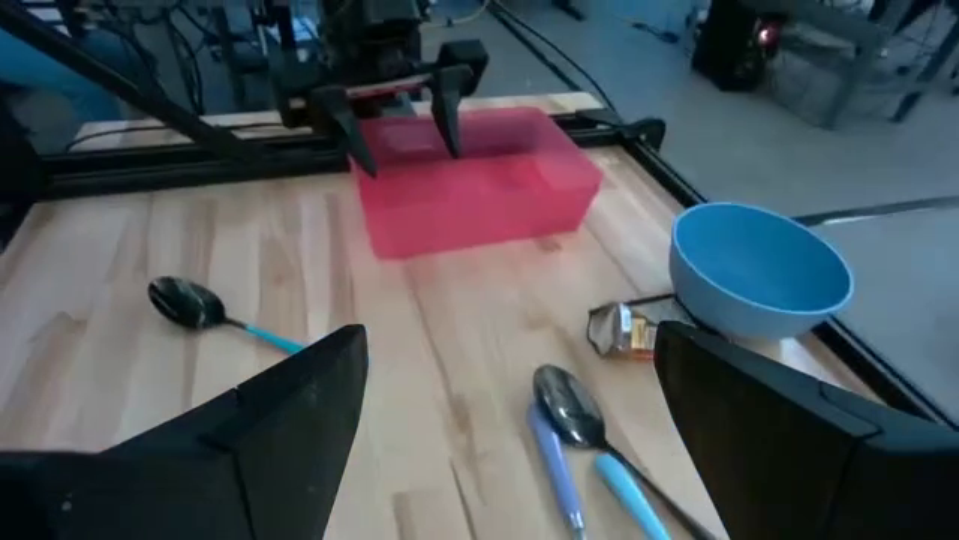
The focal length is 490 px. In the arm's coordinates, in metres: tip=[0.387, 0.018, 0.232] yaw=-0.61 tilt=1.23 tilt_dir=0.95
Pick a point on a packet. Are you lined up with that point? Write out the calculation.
Packet: pixel (627, 330)
Where the gripper would land, going straight down: below the image
Offset right in the image ≈ 0.115 m
Offset up in the image ≈ 0.204 m
Image right, in the arm's axes = (cos(yaw), sin(yaw)) = (cos(-0.61), sin(-0.61)) = (0.820, -0.573)
Image up, in the arm's axes = (-sin(yaw), cos(yaw)) = (0.573, 0.820)
Move = offset right × image right + offset up × image up = 0.115 × (0.820, -0.573) + 0.204 × (0.573, 0.820) = (0.211, 0.101) m
Target = tip + move = (0.387, 0.018) + (0.211, 0.101) = (0.598, 0.119) m
Length of the move = √(0.211² + 0.101²) = 0.234 m
Lined up (within 0.02 m)? 0.234 ≥ 0.02, so no
